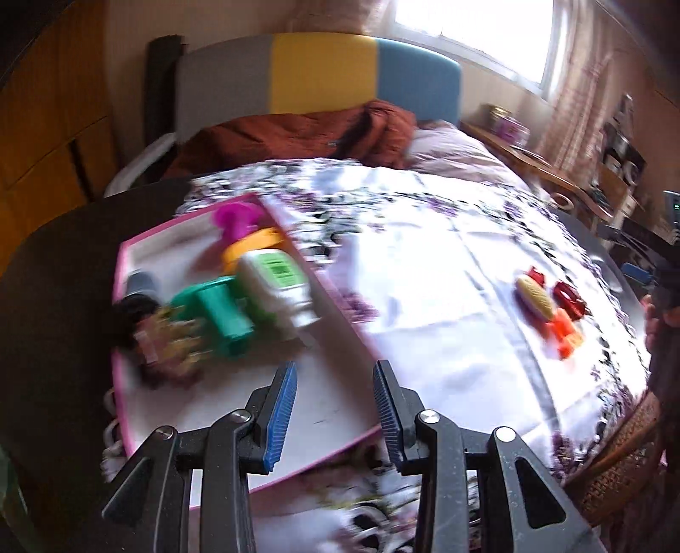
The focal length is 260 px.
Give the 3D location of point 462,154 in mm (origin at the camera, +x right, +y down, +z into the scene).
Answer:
(357, -399, 587)

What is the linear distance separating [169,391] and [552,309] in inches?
16.13

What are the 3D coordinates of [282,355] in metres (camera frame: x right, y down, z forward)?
(-0.041, 0.046, 0.202)

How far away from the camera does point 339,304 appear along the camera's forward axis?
0.203m

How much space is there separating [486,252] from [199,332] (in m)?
0.363

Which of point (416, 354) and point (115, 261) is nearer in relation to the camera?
point (416, 354)

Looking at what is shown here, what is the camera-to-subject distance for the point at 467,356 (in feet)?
0.705

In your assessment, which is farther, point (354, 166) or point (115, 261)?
point (354, 166)

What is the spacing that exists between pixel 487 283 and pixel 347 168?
313 mm

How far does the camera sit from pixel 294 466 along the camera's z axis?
0.149 metres

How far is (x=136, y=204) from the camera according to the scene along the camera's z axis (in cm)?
35.3

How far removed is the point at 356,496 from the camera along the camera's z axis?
142 millimetres

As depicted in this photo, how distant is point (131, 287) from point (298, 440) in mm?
189

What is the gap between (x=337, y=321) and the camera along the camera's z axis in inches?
8.31

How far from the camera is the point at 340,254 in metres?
0.286

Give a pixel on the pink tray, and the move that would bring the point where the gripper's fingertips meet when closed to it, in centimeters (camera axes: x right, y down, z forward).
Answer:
(306, 417), offset (-2.0, 5.1, 4.2)

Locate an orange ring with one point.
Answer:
[254, 243]

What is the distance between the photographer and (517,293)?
280 mm

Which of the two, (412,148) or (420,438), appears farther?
(412,148)
